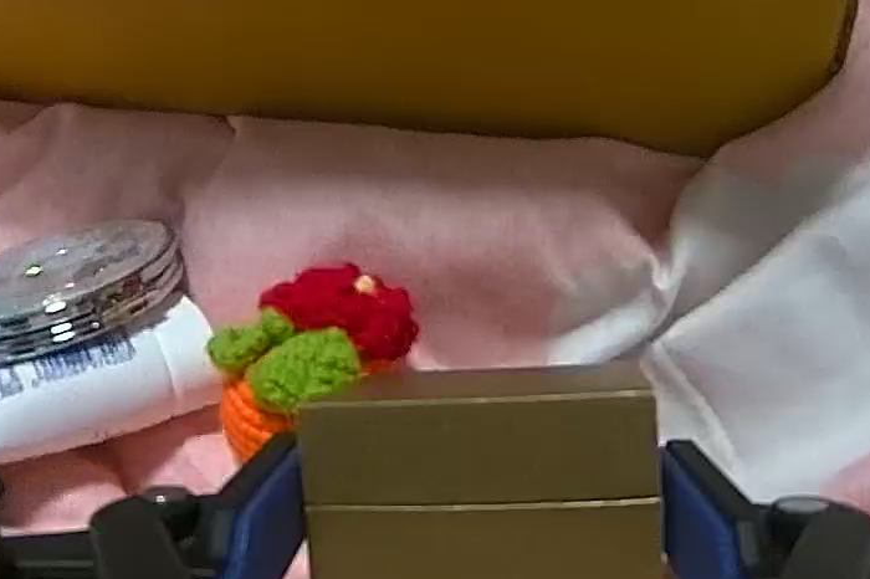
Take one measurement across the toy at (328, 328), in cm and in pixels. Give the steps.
Real size ≈ 4.8 cm
Opposite edges: (223, 396), (394, 286)
Size in pixels = √((394 − 223)² + (396 − 286)²) = 203 px
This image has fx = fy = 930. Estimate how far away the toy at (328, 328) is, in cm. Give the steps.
Distance = focal length × real size / size in pixels = 930 × 4.8 / 203 = 22.0 cm
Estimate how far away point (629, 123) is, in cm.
23.5
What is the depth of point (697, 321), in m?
0.215
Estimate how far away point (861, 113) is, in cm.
20.2
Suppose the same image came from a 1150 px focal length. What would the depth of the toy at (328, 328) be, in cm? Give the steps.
Distance = focal length × real size / size in pixels = 1150 × 4.8 / 203 = 27.2 cm
